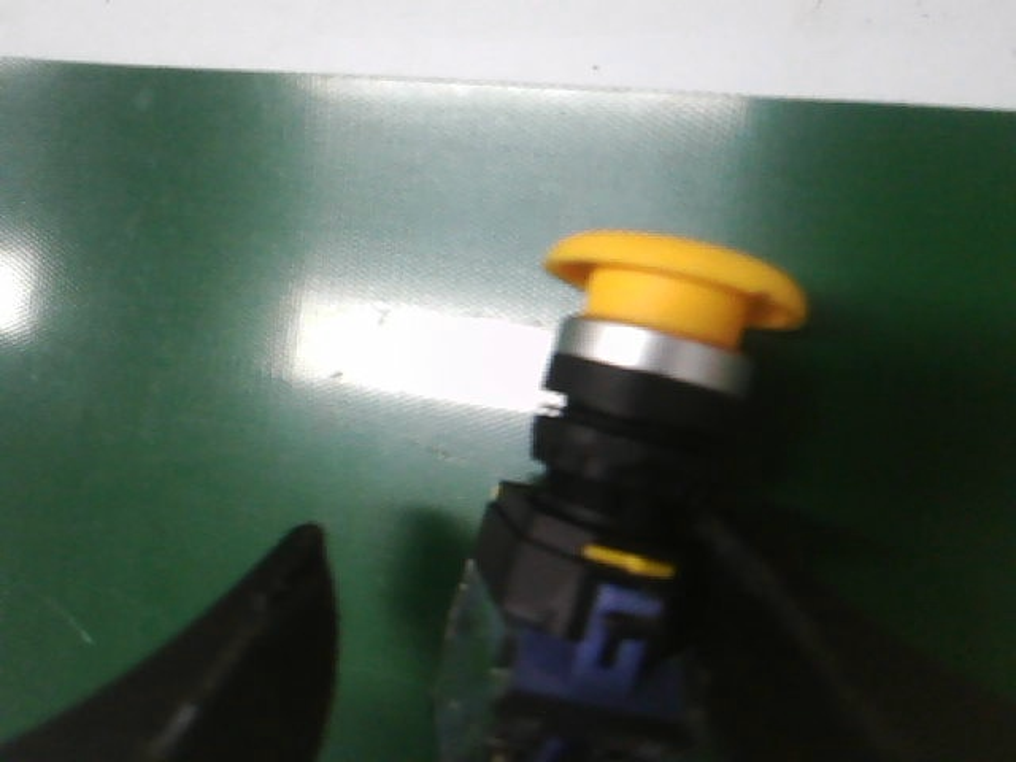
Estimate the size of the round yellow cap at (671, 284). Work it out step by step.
Real size ≈ 3.6 cm
Edge pixels: (547, 256), (806, 316)
Size in the image = √((806 - 547)² + (316 - 256)²) = 266 px
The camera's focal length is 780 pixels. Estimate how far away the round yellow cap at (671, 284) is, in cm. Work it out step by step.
Distance from the camera = focal length × real size / size in the image = 780 × 3.6 / 266 = 10.6 cm
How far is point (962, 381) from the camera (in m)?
0.12
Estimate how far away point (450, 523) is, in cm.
14.4
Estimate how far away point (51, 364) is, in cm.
16.6
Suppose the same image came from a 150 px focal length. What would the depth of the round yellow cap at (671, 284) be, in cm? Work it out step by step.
Distance from the camera = focal length × real size / size in the image = 150 × 3.6 / 266 = 2.0 cm
